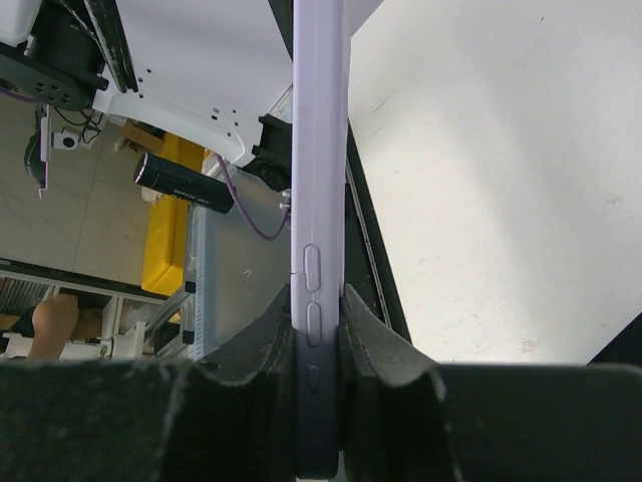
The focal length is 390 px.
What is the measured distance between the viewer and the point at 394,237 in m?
0.48

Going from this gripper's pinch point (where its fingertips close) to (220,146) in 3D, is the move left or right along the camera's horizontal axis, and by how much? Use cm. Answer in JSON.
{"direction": "left", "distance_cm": 13.2}

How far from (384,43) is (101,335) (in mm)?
2558

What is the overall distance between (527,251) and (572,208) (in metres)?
0.05

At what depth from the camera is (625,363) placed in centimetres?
27.8

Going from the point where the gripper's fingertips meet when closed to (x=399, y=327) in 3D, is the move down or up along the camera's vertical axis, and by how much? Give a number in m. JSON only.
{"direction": "down", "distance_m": 0.078}

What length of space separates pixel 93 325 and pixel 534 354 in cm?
274.1

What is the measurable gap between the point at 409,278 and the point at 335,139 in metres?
0.38

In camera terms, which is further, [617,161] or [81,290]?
[81,290]

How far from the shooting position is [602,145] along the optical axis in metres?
0.33

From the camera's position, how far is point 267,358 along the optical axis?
7.7 cm

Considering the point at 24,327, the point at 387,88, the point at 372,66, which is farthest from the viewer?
the point at 24,327

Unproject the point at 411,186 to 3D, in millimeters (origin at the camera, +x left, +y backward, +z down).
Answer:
(-111, -487, -72)

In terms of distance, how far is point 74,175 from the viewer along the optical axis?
8.266 ft

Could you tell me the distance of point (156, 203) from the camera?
275.8cm

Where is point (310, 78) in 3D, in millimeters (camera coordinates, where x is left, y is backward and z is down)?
(3, -90, -38)

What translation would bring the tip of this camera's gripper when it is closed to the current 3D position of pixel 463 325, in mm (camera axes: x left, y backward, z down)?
(-141, -234, 63)

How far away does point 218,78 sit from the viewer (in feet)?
2.56

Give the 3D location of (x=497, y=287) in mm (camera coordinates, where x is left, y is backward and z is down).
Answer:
(-166, -369, 41)

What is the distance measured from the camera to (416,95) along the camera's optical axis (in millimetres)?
524

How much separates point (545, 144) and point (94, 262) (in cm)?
265.3

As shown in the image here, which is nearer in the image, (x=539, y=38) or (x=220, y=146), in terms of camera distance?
(x=539, y=38)

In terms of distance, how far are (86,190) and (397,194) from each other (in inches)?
103.74

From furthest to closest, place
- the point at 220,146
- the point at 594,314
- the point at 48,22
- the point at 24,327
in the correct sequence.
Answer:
the point at 24,327, the point at 220,146, the point at 48,22, the point at 594,314

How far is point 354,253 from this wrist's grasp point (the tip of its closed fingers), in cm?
38.6

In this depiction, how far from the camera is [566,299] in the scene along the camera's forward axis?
321 millimetres

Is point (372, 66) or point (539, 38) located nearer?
point (539, 38)
